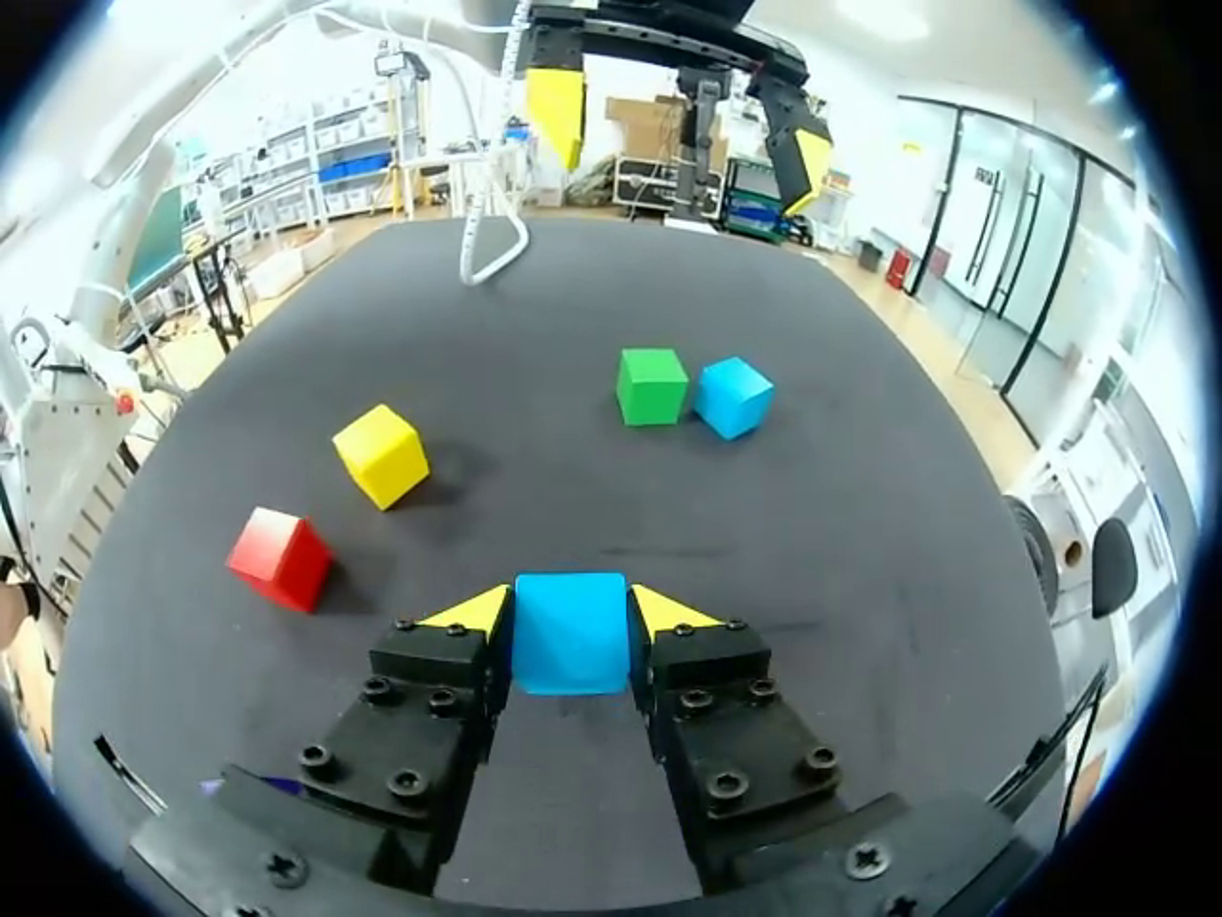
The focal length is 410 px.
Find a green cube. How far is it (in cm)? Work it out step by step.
Location: (652, 386)
Opposite edges: (653, 350), (653, 425)
Size in the image = 425 - 350 = 75 px
Actual size ≈ 4.0 cm
Depth = focal length · actual size / size in the image = 410 · 4.0 / 75 = 21.9 cm
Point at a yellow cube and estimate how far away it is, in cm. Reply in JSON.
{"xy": [379, 447], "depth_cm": 15.4}
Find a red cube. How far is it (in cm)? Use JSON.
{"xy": [277, 554], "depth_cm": 11.4}
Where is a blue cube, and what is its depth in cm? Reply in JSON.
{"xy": [736, 392], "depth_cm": 19.8}
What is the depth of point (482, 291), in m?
0.323
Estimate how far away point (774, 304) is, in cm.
35.1
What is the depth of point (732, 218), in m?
3.192
